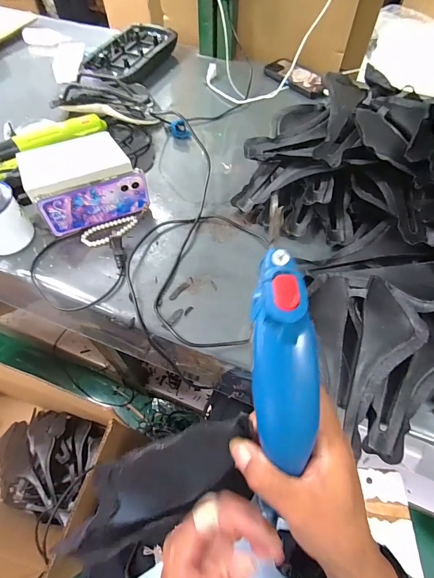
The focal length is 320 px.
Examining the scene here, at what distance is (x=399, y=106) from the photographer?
50.9cm

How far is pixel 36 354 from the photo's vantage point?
131.9 cm

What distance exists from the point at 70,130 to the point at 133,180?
0.220 m

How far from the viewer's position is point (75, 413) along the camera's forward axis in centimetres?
106.6

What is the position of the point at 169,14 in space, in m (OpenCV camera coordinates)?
(-0.130, -0.755, 0.891)

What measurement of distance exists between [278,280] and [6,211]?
1.560ft

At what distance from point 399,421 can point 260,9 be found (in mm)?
950

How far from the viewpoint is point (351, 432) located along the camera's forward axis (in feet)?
1.203

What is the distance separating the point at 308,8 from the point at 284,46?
3.53 inches

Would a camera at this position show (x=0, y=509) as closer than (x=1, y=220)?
No

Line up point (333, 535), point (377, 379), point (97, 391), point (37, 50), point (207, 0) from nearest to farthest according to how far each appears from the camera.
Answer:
1. point (333, 535)
2. point (377, 379)
3. point (207, 0)
4. point (37, 50)
5. point (97, 391)

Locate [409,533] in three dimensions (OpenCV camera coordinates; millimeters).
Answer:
(300, 381, 482)

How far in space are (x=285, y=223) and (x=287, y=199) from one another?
0.046 metres

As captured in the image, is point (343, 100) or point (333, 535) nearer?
point (333, 535)

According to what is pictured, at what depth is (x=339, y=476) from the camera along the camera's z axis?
0.194 m

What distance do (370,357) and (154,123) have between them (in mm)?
623

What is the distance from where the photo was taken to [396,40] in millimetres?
1852

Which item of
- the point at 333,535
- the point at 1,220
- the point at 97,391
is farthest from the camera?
the point at 97,391

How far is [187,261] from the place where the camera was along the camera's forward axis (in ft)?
1.660

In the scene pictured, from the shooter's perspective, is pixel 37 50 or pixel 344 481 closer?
pixel 344 481

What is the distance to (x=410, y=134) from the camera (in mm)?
459

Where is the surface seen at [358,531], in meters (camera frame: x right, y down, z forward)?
(0.089, 0.151, 0.193)

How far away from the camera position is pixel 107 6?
5.468 feet
